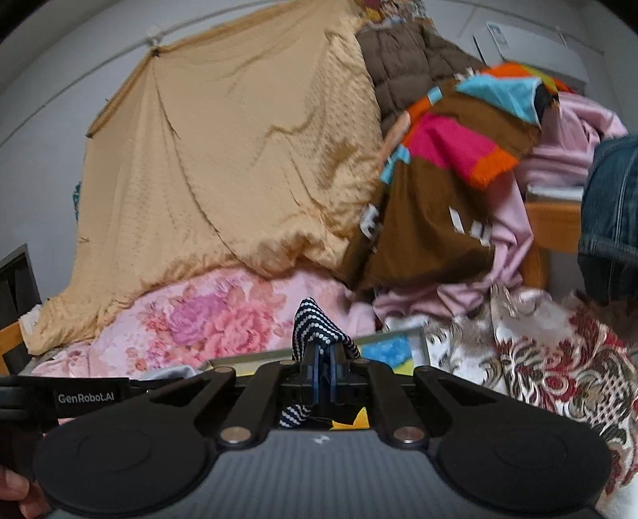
> Nearer to camera: the spot at (x=169, y=149), or the spot at (x=163, y=353)?
The nearer one is the spot at (x=163, y=353).
> Guess how far the spot at (x=149, y=303) is from the lens.
It's about 0.61 metres away.
> If I drew a straight line from the spot at (x=252, y=147) to the spot at (x=283, y=33), how long would it be?
Best guess: 0.56 metres.
> What distance is the spot at (x=289, y=111) from the camera at?
Somewhere near 0.82 metres.
> Guess how far the spot at (x=283, y=33) is from the lens.
Close to 0.87 metres.
> Where along the depth axis is the spot at (x=151, y=293), counting from the camera?
It's 0.63 metres away.
> How far back from the lens is the spot at (x=252, y=147)?
Estimated at 0.84 metres.
